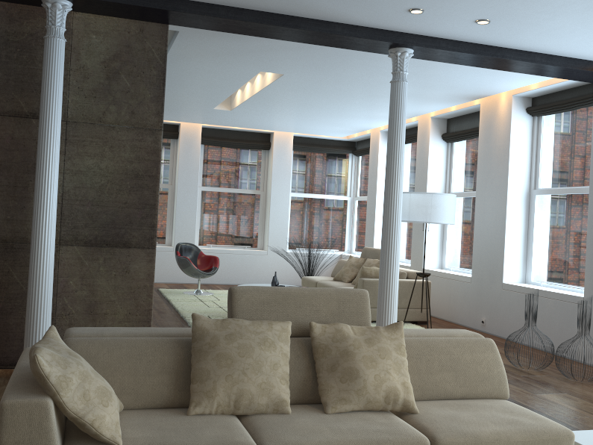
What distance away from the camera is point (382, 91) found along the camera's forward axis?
27.5ft

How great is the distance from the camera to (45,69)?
5032 mm

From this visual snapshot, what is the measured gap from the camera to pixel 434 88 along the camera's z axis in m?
8.03

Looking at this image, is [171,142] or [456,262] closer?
[456,262]

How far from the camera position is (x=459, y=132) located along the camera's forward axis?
972 centimetres

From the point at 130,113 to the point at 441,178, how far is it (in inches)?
235

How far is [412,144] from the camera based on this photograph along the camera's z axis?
11.5 m

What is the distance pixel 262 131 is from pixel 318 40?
7151 millimetres

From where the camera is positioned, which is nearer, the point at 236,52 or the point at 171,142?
the point at 236,52

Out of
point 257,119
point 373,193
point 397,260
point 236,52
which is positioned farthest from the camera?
point 373,193

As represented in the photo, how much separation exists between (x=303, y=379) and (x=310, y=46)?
3956 millimetres

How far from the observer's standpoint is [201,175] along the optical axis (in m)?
12.9

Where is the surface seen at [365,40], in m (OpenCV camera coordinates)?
(0.60, -1.58, 5.73)

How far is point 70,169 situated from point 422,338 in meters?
3.23

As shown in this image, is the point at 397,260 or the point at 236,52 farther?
the point at 236,52

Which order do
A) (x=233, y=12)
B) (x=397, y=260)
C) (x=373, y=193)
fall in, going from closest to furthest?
(x=233, y=12), (x=397, y=260), (x=373, y=193)

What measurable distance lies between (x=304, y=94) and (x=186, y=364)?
243 inches

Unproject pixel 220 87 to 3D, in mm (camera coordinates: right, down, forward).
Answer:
(-1005, -1779, 8701)

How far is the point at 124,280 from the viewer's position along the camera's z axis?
551 cm

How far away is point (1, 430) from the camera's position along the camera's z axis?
7.95ft

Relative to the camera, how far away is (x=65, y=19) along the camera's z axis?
5107mm

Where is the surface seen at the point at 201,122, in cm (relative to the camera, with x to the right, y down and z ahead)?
(-175, -183, 1211)

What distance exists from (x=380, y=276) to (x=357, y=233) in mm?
7549
